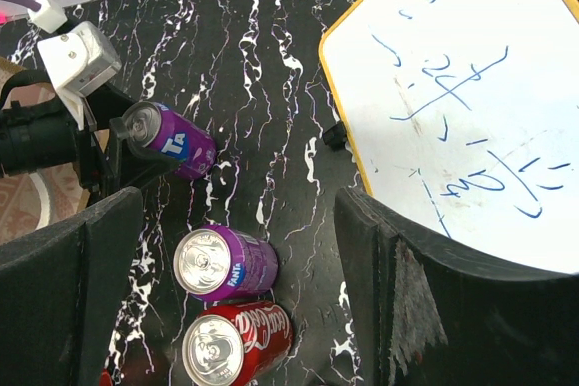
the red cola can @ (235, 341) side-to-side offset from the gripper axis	Left 0.01 m
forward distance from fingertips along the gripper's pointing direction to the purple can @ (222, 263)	0.05 m
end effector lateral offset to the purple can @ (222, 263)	Left 0.02 m
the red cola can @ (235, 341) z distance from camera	0.30 m
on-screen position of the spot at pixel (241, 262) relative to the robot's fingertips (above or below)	Below
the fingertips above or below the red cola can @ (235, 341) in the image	Above
